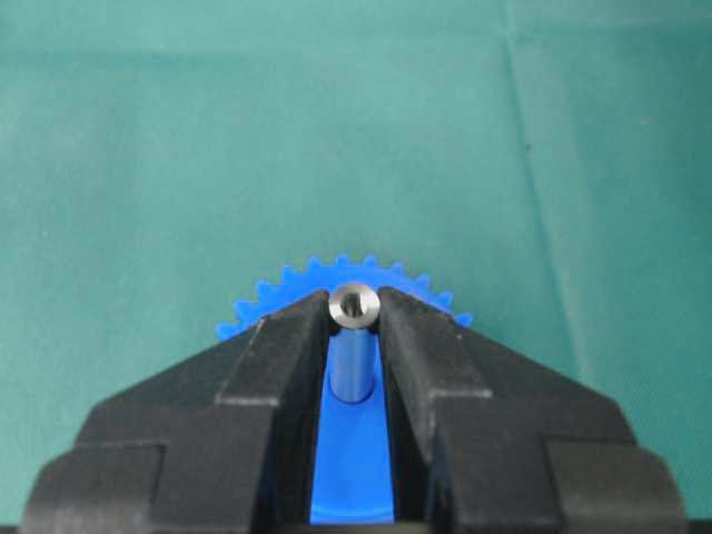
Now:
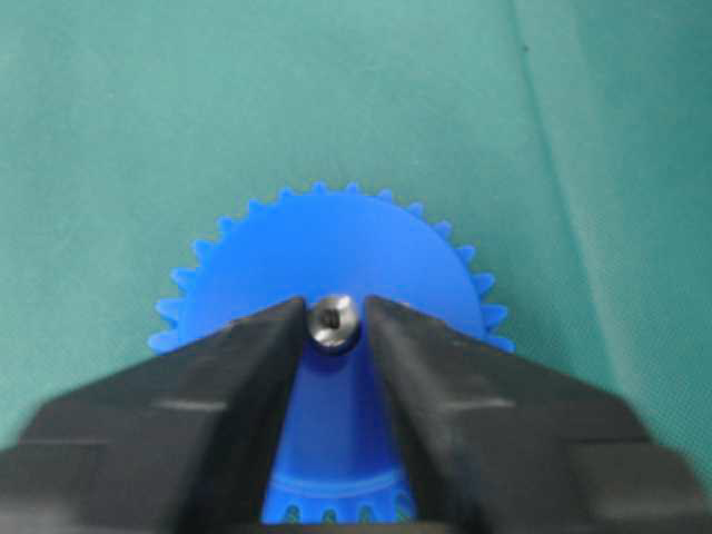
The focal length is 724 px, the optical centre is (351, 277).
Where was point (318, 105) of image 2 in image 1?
[347, 188]
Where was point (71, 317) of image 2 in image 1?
[127, 364]
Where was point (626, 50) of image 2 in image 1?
[615, 152]
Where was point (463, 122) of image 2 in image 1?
[471, 209]
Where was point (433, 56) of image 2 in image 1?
[447, 150]
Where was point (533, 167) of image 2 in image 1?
[530, 251]
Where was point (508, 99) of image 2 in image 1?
[511, 191]
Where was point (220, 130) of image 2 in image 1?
[261, 207]
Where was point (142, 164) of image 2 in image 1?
[193, 233]
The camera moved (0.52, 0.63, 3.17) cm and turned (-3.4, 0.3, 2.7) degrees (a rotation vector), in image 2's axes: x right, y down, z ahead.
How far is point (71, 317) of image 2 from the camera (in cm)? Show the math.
Match in image 1: (127, 364)
Lens distortion: small
With the camera's turn undone = (127, 364) rotated by (3.4, -0.3, -2.7) degrees = (127, 331)
Parallax in x = 127 − 71 = 56 px
Pixels from centre = 127 − 351 = -224 px
Depth = (focal length × move right − pixels from centre × move ahead) ÷ parallax = (724 × 0.52 − (-224) × 3.17) ÷ 56 = (376.48 − (-710.08)) ÷ 56 = 1086.56 ÷ 56 = 19.4 cm
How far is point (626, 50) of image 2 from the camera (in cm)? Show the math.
Match in image 1: (615, 152)
Lens distortion: small
With the camera's turn undone = (615, 152) rotated by (3.4, -0.3, -2.7) degrees = (607, 95)
Parallax in y = 95 − 50 = 45 px
Pixels from centre = 95 − 277 = -182 px
Depth = (focal length × move down − pixels from centre × move ahead) ÷ parallax = (724 × 0.63 − (-182) × 3.17) ÷ 45 = (456.12 − (-576.94)) ÷ 45 = 1033.06 ÷ 45 = 23.0 cm
